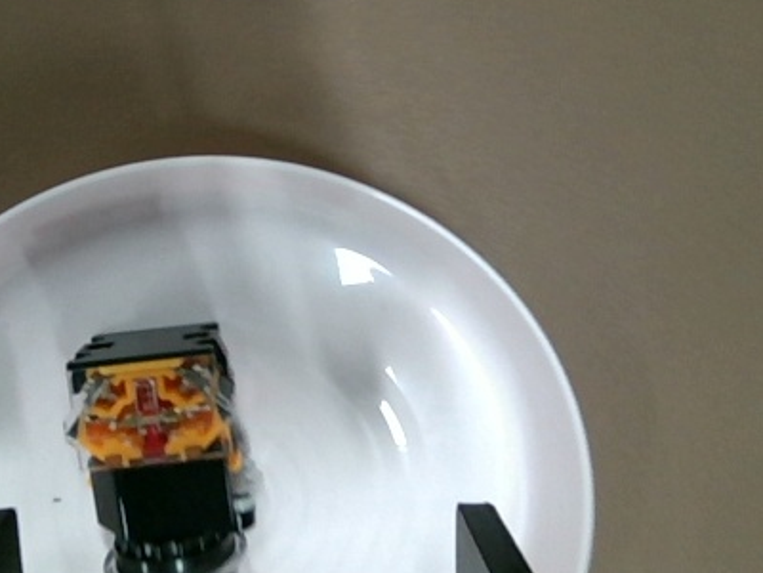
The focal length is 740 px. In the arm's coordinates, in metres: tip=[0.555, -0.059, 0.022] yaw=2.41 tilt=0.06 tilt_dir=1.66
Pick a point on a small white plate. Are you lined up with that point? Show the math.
Small white plate: at (403, 390)
Going straight down, the gripper lands at: (237, 511)
Gap right in the image ≈ 0.043 m
Gap up in the image ≈ 0.018 m
Image right, in the arm's axes = (cos(yaw), sin(yaw)) = (cos(2.41), sin(2.41)) = (-0.744, 0.668)
Image up, in the arm's axes = (-sin(yaw), cos(yaw)) = (-0.668, -0.744)
Move = gap right × image right + gap up × image up = 0.043 × (-0.744, 0.668) + 0.018 × (-0.668, -0.744) = (-0.044, 0.015) m
Target = tip + move = (0.555, -0.059) + (-0.044, 0.015) = (0.511, -0.044) m
Length of the move = √((-0.044)² + 0.015²) = 0.046 m
Lined up (within 0.02 m)? 0.046 ≥ 0.02, so no
